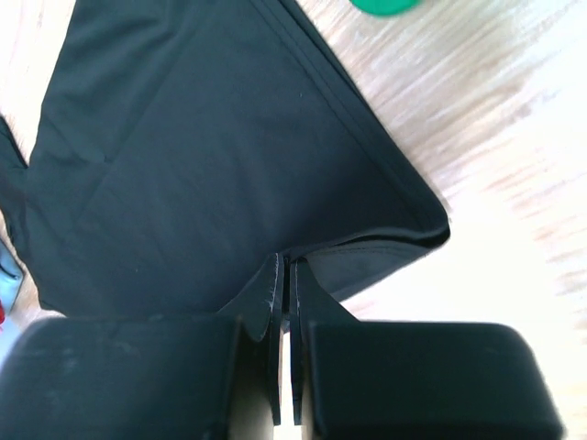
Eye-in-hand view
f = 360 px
### what is distance between pixel (482, 420) and pixel (188, 266)
I need it in millimeters. Roughly is fine.
~353 millimeters.

### At what distance from the camera does pixel (482, 420) appear in millimeters? Roughly is fine.
~29 millimeters.

### Which object, pixel (345, 276) or pixel (204, 211), has more distance to the camera?
Pixel (204, 211).

### Report the depth value at pixel (194, 147). I need it in millimeters. Roughly is fine.
~294 millimeters.

